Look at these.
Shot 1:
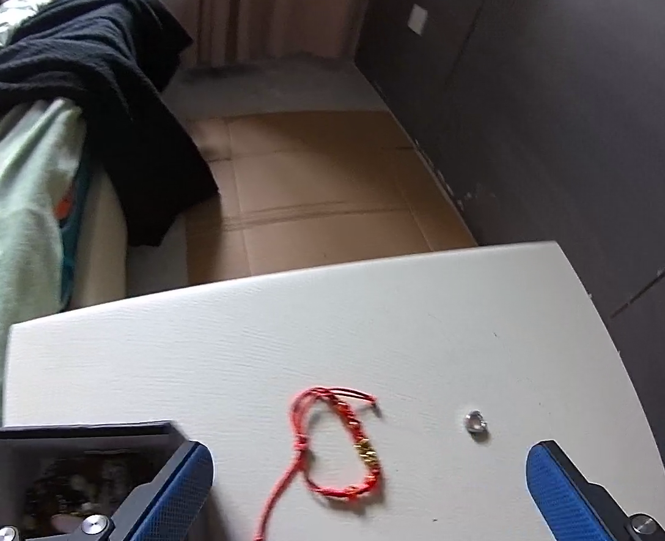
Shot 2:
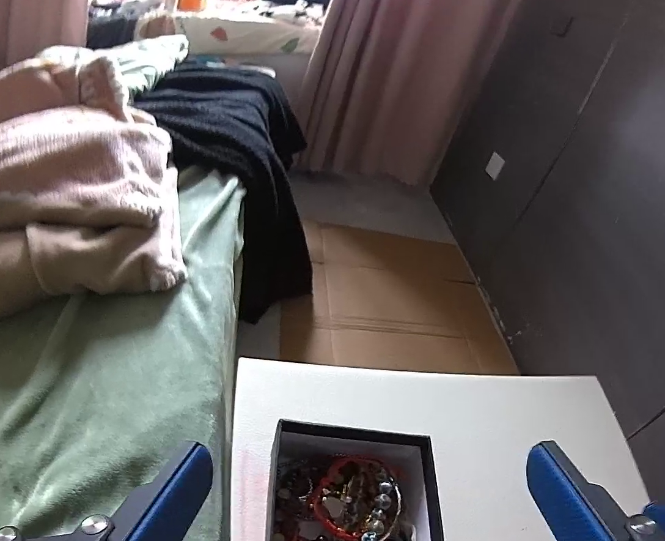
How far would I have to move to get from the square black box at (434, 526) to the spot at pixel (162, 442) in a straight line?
20.1 cm
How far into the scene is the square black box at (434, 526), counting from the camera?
18.5 cm
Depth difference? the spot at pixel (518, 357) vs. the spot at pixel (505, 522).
77.2 cm
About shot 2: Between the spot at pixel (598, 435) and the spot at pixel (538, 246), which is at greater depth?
the spot at pixel (538, 246)
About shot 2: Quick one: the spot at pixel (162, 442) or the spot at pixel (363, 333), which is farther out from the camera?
the spot at pixel (363, 333)
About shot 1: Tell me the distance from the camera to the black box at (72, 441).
11.6 cm
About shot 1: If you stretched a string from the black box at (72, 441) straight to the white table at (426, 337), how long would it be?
20.2 cm
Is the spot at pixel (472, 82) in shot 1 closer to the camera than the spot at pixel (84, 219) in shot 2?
nope
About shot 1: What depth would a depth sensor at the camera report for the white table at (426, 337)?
22.5 cm
